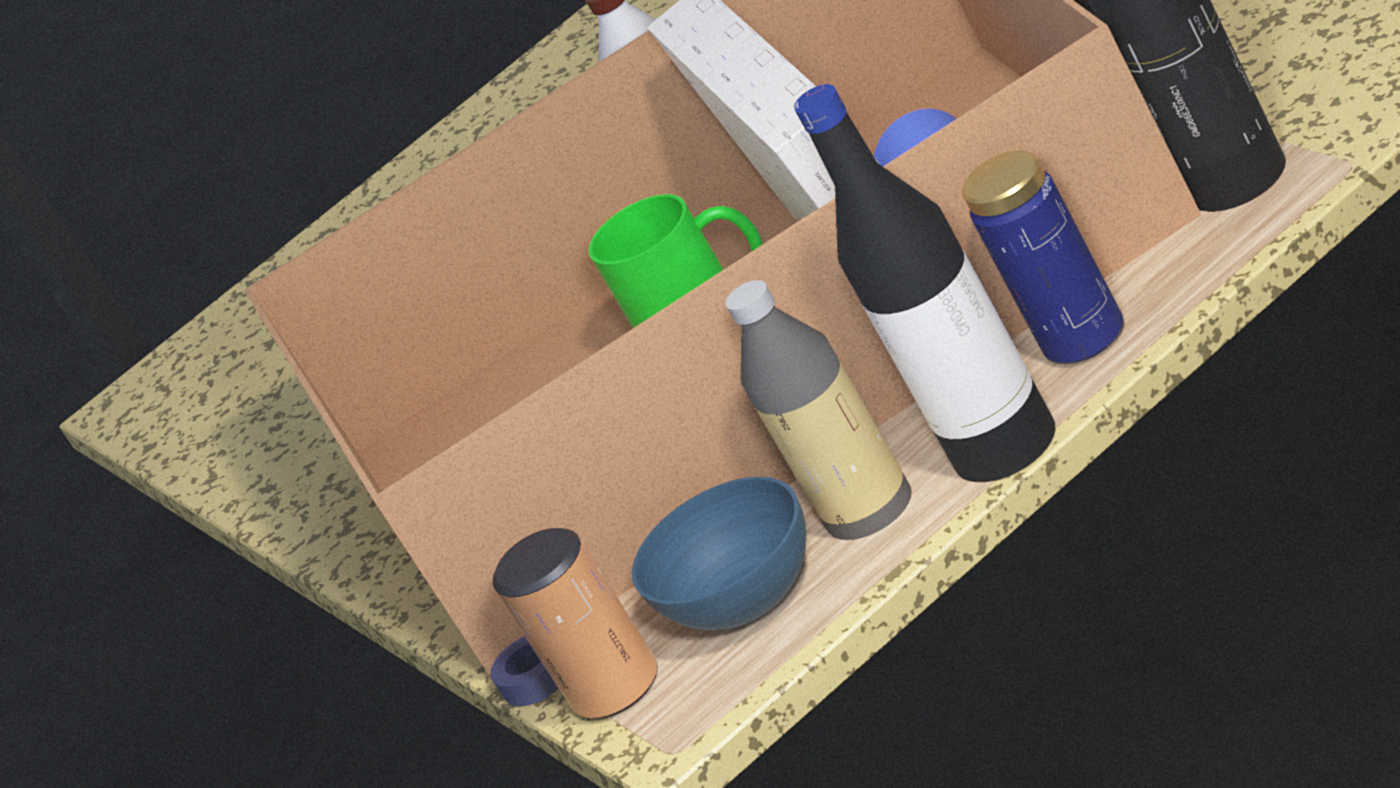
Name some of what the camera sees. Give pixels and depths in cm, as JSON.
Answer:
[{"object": "jar", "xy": [1042, 257], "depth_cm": 268.6}, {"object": "bowl", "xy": [723, 554], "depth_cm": 273.4}]

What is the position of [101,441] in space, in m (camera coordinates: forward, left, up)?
(3.342, 0.505, -0.040)

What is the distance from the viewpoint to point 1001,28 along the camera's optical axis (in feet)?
9.983

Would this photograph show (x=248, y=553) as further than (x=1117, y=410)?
Yes

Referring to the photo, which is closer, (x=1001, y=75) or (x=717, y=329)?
(x=717, y=329)

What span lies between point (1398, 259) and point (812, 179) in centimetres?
148.5

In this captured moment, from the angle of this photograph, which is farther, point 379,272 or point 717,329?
point 379,272

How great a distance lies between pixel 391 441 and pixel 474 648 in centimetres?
37.9

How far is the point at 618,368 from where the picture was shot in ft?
8.894

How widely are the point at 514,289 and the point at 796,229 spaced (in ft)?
1.462

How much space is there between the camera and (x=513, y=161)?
3.063 m

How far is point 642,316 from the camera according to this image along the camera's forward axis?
295.2 centimetres

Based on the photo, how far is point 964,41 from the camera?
315.0 cm

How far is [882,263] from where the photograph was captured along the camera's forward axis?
2581 mm

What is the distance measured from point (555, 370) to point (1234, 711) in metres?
0.888

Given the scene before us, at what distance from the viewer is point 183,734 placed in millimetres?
4472

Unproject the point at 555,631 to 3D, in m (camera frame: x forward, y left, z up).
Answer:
(2.623, 0.096, -0.157)

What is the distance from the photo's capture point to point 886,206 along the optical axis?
257.6 cm
